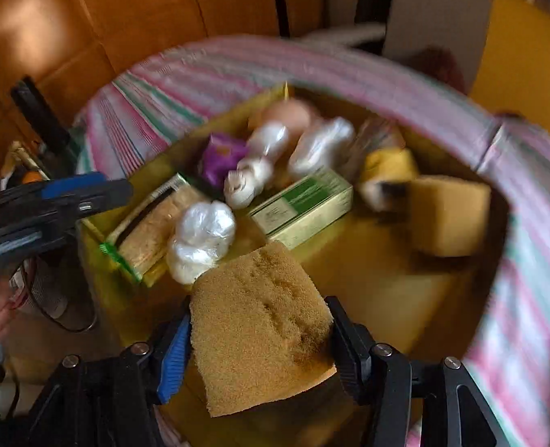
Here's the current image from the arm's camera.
Q: Quick one: the yellow-brown sponge at [262, 332] nearer the lens than the surface at [267, 437]?
A: yes
Q: Please report the distance between the lens and the gold box at [384, 275].
A: It's about 17.1cm away.
Q: Camera-to-surface at [274, 81] range?
A: About 36.3cm.
